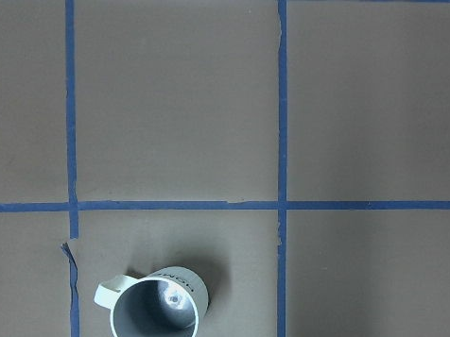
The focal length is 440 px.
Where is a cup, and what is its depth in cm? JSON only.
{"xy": [157, 309], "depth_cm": 51.4}
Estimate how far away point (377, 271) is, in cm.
51.7
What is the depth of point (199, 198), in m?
0.508
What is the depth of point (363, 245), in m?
0.515
